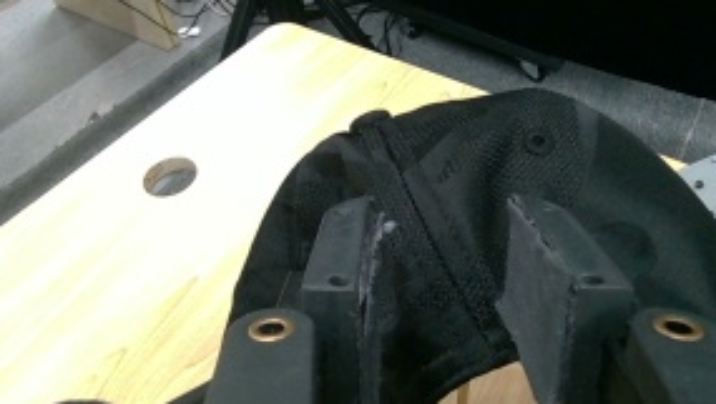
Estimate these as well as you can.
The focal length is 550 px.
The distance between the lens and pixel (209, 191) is 1.6 ft.
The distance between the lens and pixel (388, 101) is 1.8 ft.
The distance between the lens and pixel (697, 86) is 4.2 ft.
